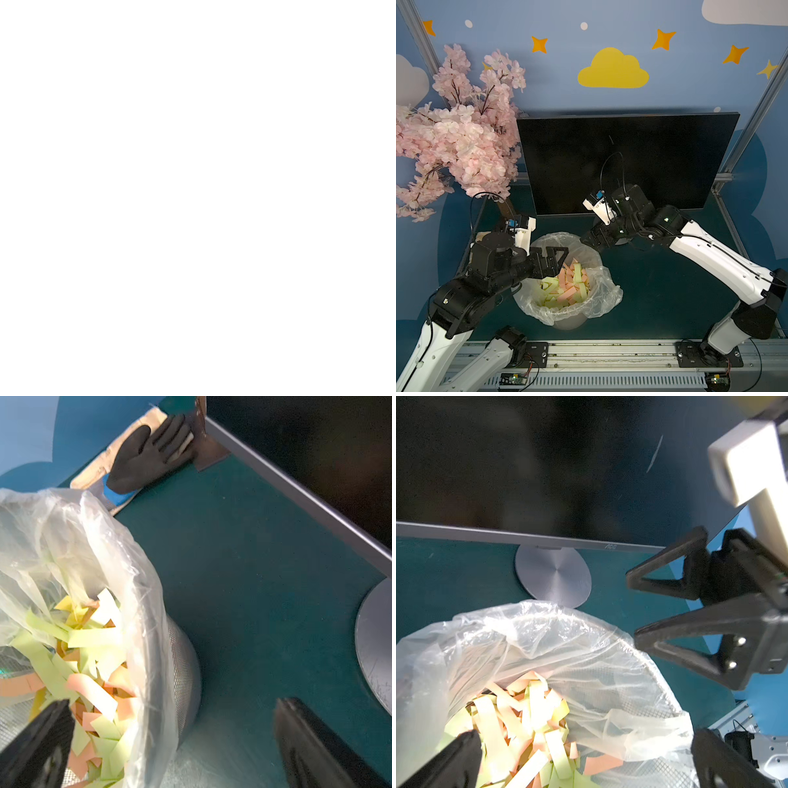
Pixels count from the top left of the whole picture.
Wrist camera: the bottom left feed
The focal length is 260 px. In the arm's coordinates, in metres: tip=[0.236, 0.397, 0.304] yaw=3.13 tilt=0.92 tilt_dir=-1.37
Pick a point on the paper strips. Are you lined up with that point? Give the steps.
Paper strips: pixel (85, 655)
Going straight down, the gripper lands at: (228, 702)
Error right in the picture ≈ -0.167 m
Error up in the picture ≈ 0.048 m
Picture right, in the arm's axes = (cos(yaw), sin(yaw)) = (cos(3.13), sin(3.13)) = (-1.000, 0.012)
Picture up, in the arm's axes = (-sin(yaw), cos(yaw)) = (-0.012, -1.000)
Move = error right · picture right + error up · picture up = -0.167 · (-1.000, 0.012) + 0.048 · (-0.012, -1.000) = (0.166, -0.050) m
Goal = tip + move = (0.236, 0.397) + (0.166, -0.050) = (0.402, 0.347) m
Distance to move = √(0.166² + (-0.050)²) = 0.173 m
Lined up (within 0.02 m)? 0.173 ≥ 0.02, so no
